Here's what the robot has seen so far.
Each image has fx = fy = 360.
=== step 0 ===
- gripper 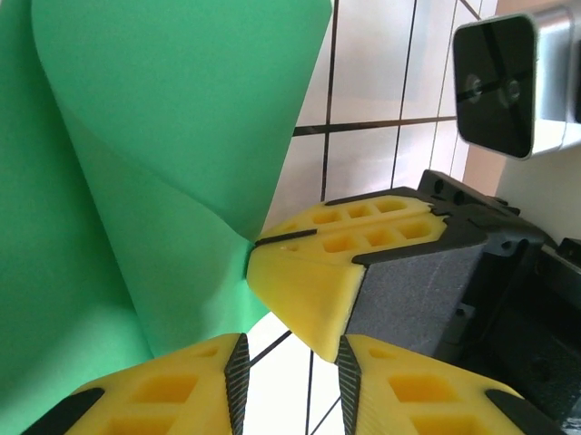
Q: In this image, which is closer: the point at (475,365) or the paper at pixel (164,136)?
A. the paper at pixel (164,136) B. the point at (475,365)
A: A.
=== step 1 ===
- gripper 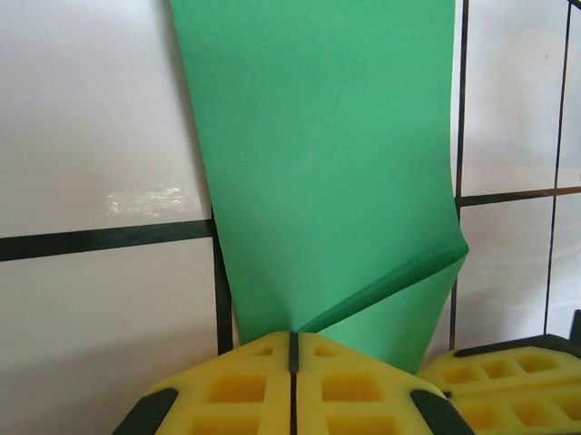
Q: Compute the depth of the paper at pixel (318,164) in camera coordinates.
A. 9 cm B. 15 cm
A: A.
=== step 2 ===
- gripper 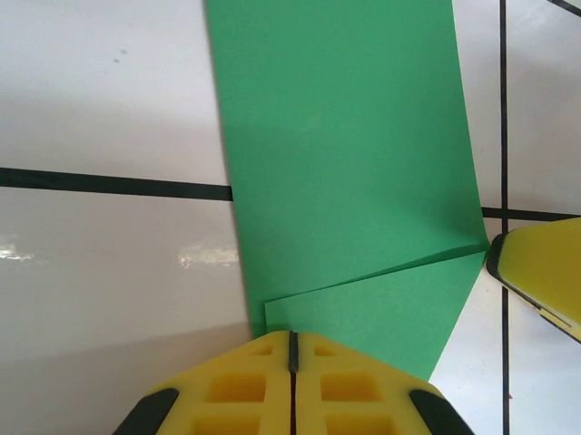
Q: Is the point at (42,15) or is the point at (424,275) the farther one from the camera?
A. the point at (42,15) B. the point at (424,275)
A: B.
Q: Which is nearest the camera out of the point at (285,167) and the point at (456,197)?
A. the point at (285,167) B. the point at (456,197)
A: A.
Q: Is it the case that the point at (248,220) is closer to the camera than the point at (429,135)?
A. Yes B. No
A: A.
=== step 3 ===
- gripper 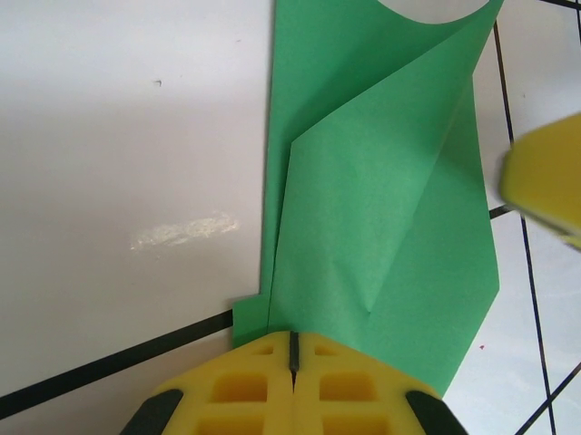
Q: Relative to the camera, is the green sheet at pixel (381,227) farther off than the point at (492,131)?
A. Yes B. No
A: B.
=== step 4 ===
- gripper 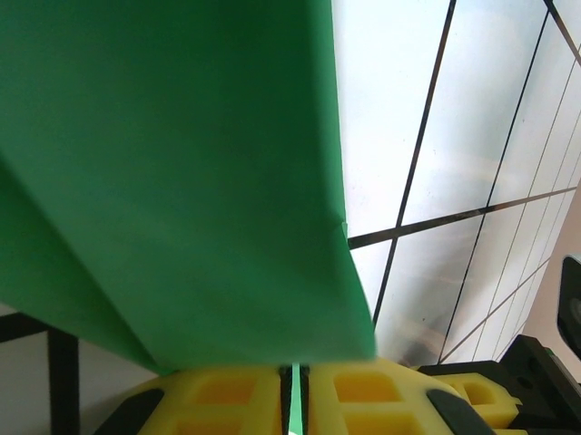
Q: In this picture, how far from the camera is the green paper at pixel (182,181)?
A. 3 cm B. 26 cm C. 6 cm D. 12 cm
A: C.
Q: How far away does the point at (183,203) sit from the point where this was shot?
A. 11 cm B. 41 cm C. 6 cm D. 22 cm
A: C.
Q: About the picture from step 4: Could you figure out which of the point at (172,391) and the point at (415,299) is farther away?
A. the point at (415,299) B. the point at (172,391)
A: A.
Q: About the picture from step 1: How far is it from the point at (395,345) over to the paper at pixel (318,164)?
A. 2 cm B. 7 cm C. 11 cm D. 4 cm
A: B.
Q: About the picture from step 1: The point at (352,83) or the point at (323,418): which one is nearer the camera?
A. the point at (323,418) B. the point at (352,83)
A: A.
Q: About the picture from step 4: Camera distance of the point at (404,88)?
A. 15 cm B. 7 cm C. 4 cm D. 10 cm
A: D.
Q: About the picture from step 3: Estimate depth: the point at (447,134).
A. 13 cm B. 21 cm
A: A.
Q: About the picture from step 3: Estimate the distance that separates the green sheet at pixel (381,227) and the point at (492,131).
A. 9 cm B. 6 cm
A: A.
